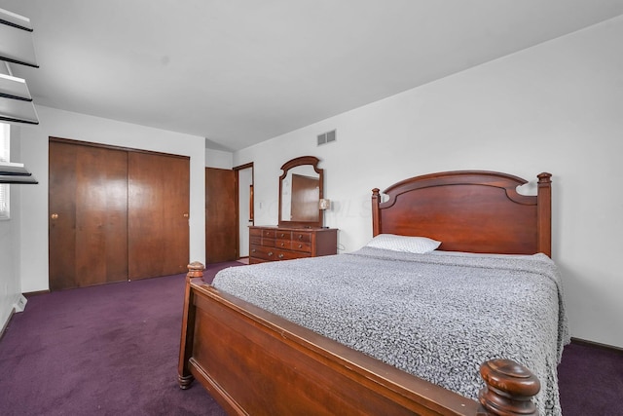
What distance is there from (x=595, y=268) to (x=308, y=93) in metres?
3.05

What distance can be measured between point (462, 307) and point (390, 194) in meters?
2.30

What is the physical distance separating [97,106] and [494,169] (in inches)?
184

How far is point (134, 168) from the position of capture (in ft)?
14.1

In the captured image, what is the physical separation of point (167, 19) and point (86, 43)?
838 millimetres

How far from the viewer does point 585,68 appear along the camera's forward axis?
85.7 inches

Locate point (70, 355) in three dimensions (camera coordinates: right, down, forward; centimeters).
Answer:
(-176, 107, 205)

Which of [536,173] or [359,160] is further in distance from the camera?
[359,160]

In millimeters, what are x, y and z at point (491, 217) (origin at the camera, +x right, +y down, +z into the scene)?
(1604, 87, 2506)

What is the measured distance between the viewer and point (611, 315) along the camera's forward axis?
2.07 m

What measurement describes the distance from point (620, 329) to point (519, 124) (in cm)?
172

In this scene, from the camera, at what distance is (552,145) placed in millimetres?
2297

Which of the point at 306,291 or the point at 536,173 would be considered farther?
the point at 536,173

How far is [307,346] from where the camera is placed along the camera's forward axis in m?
0.93

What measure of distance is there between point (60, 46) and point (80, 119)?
75.9 inches

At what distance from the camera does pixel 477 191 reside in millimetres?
2592

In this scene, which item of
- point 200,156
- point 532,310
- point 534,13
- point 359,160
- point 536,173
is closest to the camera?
point 532,310

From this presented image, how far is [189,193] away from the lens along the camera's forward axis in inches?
192

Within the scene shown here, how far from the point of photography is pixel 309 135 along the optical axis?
14.3ft

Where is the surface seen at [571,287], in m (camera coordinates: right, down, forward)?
(2.05, 0.63, 2.21)

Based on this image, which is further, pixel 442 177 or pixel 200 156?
pixel 200 156

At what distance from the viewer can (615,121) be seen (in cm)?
206

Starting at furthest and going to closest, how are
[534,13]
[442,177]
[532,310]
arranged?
[442,177] > [534,13] > [532,310]
